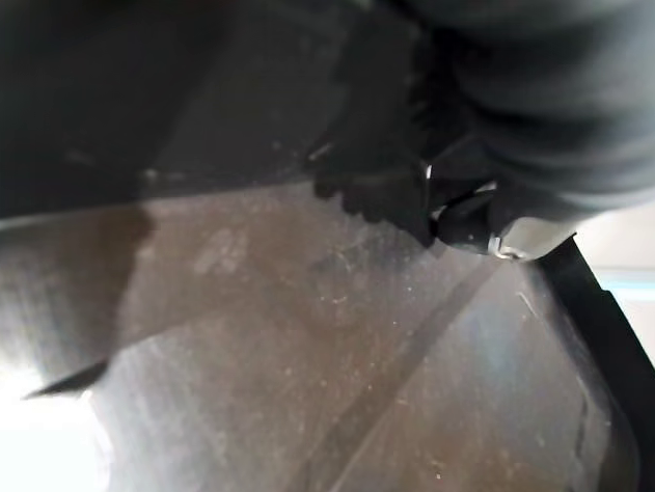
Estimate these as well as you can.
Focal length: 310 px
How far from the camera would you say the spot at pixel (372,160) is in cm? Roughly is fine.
9 cm.
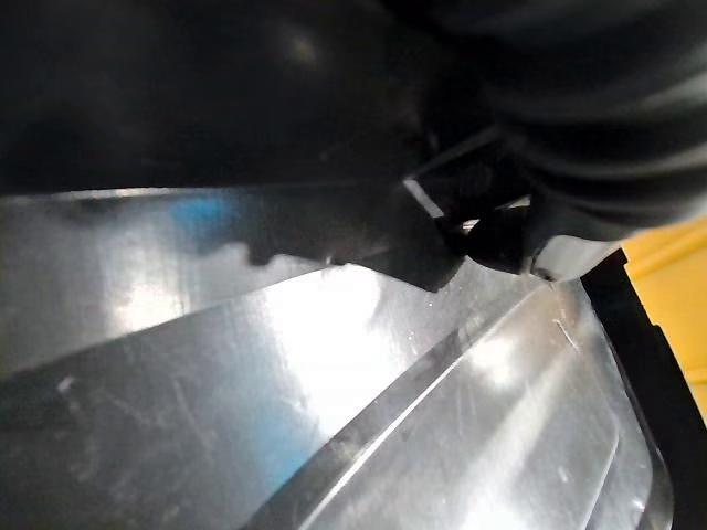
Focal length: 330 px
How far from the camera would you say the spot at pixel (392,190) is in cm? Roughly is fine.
9 cm.
